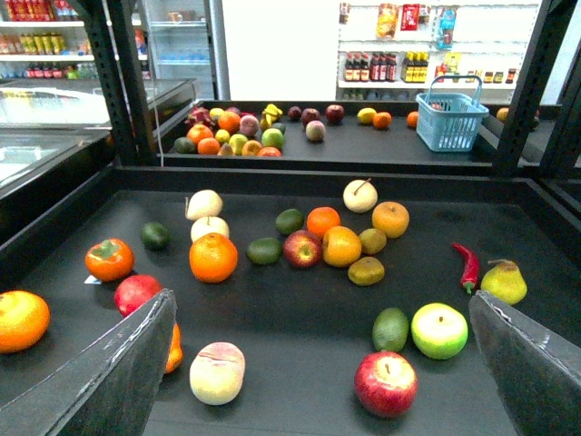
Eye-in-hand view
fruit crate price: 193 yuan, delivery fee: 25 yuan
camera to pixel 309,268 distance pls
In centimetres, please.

76.9

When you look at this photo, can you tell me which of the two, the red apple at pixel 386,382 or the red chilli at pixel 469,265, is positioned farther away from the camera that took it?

red chilli

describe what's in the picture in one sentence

Assorted fruits and a red chilli are spread out on a dark display surface between two gripper fingers, with a light blue basket and shelves of bottles and packaged goods behind.

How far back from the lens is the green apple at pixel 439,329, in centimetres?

56.2

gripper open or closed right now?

The gripper is open.

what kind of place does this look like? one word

Supermarket

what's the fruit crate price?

193 yuan

